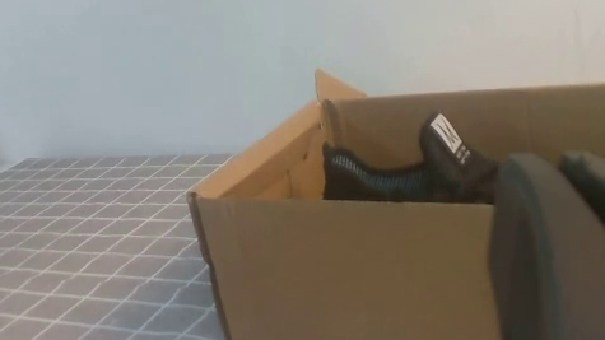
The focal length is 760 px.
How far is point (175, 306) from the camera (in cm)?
64.2
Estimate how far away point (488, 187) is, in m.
0.542
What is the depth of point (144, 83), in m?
1.017
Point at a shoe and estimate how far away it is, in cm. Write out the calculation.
Position in the image: (460, 170)
Endpoints: (439, 185), (472, 148)
Span in pixels = sqrt((472 - 439)**2 + (185 - 148)**2) = 50 px
Physical span ~ 3.8 cm
Depth = focal length * physical span / span in pixels = 760 * 3.8 / 50 = 57.8 cm
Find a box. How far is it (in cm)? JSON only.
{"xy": [321, 282], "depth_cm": 50.6}
